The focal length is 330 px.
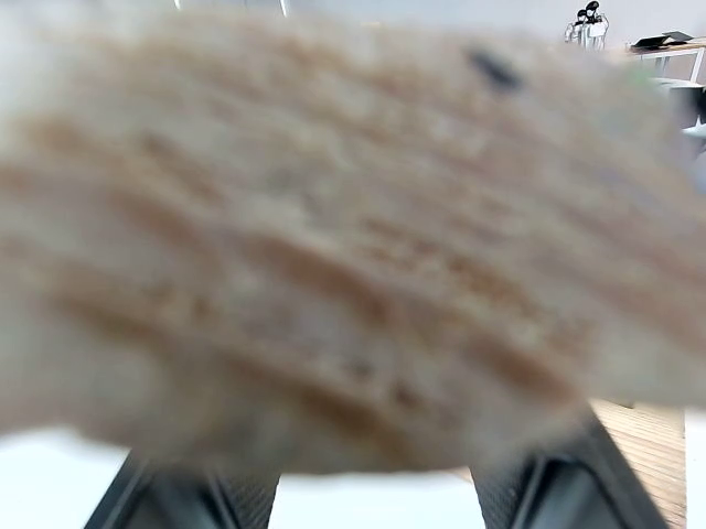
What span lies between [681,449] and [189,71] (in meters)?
0.378

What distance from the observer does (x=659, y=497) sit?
233 millimetres

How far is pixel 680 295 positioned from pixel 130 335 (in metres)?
0.094

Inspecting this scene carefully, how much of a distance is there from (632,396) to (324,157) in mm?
67

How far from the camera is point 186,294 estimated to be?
0.175ft

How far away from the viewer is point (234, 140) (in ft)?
0.200

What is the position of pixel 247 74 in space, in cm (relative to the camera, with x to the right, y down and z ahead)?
(-2.3, -4.1, 6.6)

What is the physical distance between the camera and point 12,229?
0.052 m

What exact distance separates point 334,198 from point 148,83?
0.041 metres

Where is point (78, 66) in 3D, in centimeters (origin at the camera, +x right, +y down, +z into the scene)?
(-5.5, -4.2, 6.3)

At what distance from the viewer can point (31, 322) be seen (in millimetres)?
49

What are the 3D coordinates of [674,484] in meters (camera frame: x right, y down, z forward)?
(0.224, 0.143, 0.237)

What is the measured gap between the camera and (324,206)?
6.0 cm

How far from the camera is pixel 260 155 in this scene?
0.199 ft

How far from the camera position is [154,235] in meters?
0.055

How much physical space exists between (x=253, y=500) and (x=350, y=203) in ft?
0.194

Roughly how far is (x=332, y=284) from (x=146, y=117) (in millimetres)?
46

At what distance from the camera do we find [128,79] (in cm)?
6.3
